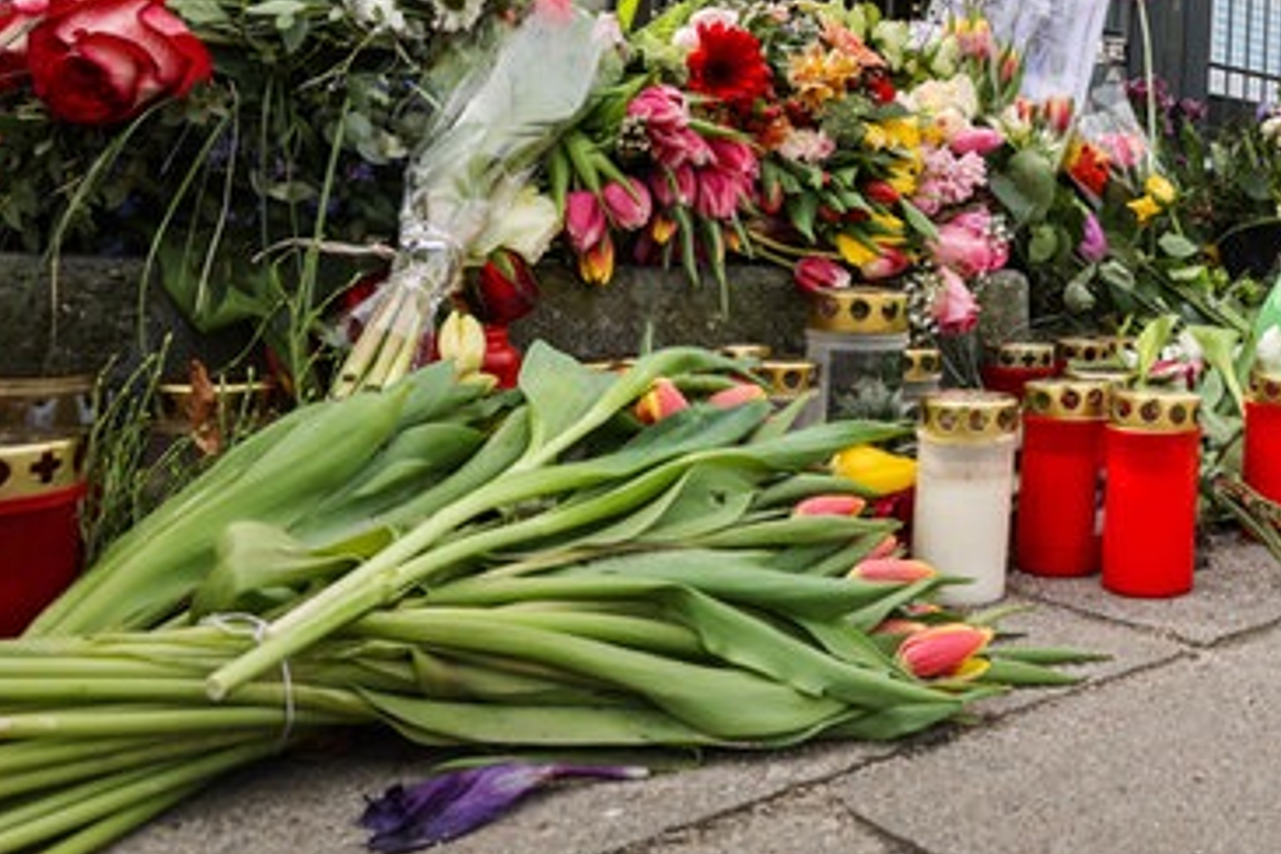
**Question:** Estimate the real-world distance between the spot at (631,729) and the spot at (1275,390).
**Answer:** The distance from the spot at (631,729) to the spot at (1275,390) is 23.5 inches.

**Question:** How far does the camera sit from the red grave candle located at (1149,491)?
**Answer:** From the viewpoint of this photo, the red grave candle located at (1149,491) is 33.8 inches away.

**Question:** Pick the farther one: the spot at (1275,390) or the spot at (908,726).
**Answer:** Of the spot at (1275,390) and the spot at (908,726), the more distant from the viewpoint is the spot at (1275,390).

**Question:** Estimate depth: the spot at (631,729).
**Answer:** The spot at (631,729) sits 23.8 inches from the camera.

**Question:** How much distance separates the camera from the spot at (638,729)?
**Answer:** In camera coordinates, the spot at (638,729) has a depth of 23.8 inches.

**Question:** Between the red grave candle located at (1149,491) and the spot at (638,729), how far is it?
**Answer:** As the crow flies, the spot at (638,729) to the red grave candle located at (1149,491) is 15.5 inches.

